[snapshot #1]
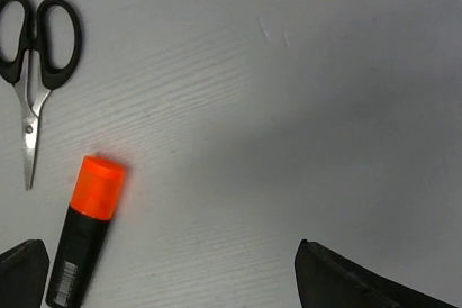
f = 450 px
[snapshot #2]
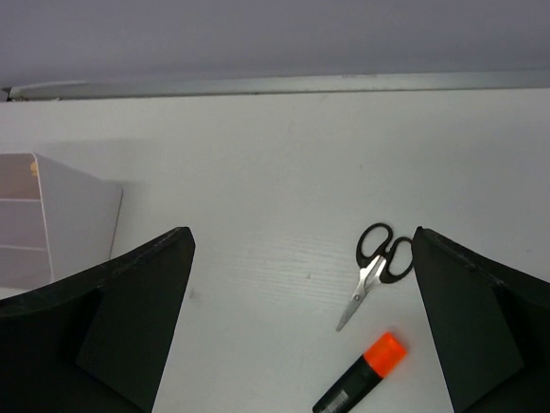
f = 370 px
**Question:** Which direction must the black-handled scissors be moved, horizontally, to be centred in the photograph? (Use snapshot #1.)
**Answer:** right

